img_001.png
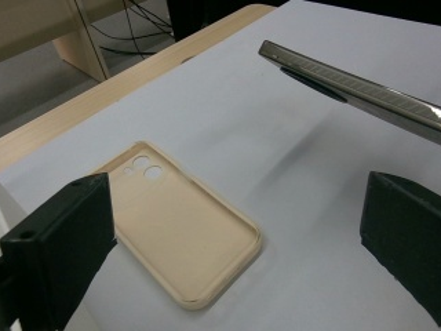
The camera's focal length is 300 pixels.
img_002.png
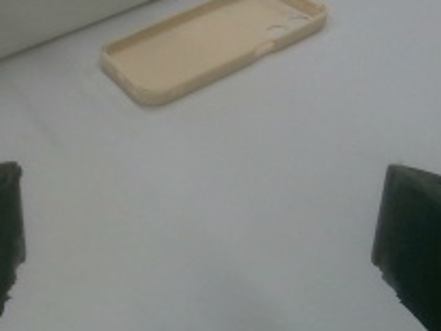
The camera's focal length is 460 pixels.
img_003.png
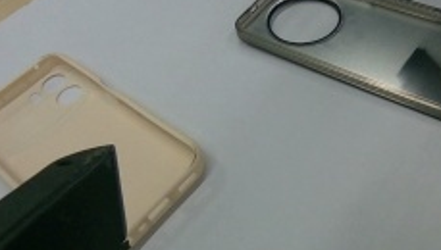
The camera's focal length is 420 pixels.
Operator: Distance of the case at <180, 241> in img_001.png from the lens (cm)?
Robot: Roughly 23.7 cm from the viewpoint.
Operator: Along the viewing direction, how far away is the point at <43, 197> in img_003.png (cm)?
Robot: I'd estimate 7.2 cm.
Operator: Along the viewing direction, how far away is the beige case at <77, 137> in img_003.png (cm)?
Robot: 28.3 cm or so.
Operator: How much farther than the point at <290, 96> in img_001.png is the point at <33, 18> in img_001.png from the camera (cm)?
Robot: The gap is 98.8 cm.
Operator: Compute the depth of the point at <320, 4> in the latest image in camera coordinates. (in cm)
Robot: Close to 30.8 cm.
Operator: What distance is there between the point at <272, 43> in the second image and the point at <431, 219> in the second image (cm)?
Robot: Straight line: 27.5 cm.
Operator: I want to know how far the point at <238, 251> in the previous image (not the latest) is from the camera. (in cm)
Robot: About 23.0 cm.
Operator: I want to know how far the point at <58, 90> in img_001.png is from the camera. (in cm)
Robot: Roughly 176.1 cm from the viewpoint.
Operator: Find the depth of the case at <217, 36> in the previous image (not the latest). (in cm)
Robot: The depth is 36.0 cm.
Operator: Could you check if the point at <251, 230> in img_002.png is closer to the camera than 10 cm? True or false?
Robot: false
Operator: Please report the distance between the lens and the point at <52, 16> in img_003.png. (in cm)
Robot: I'd say 38.6 cm.
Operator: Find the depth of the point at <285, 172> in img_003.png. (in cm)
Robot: Roughly 22.6 cm from the viewpoint.
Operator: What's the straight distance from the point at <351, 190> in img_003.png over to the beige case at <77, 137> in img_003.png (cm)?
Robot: roughly 17.5 cm
